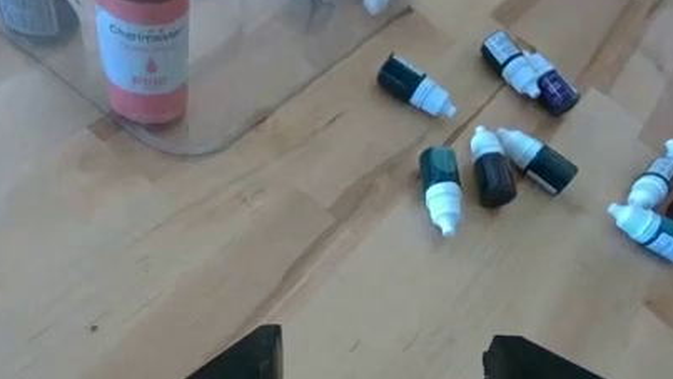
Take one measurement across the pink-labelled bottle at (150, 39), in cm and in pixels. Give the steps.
Physical size ≈ 3.5 cm
Edges: (99, 39), (187, 39)
Apparent size = 187 − 99 = 88 px
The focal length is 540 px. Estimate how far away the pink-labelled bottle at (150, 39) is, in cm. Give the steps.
Distance = focal length × physical size ÷ apparent size = 540 × 3.5 ÷ 88 = 21.5 cm
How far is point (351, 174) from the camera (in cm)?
27.5
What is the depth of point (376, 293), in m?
0.244
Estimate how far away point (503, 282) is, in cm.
26.5
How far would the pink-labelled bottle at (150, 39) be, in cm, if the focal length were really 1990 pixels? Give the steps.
Distance = focal length × physical size ÷ apparent size = 1990 × 3.5 ÷ 88 = 79.1 cm
